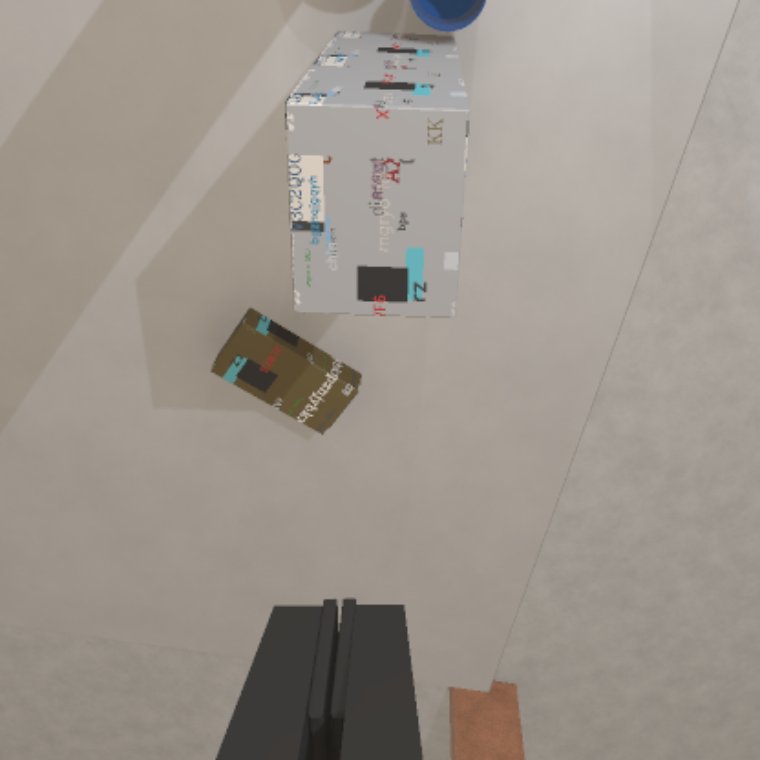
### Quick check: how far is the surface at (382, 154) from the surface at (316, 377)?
~30.9 cm

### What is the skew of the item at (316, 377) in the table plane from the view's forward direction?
~61 deg

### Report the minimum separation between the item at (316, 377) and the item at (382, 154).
~13.1 cm

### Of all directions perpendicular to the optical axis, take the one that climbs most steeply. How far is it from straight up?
~58 deg

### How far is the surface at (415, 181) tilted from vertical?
~90 deg

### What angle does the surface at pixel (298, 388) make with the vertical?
~90 deg

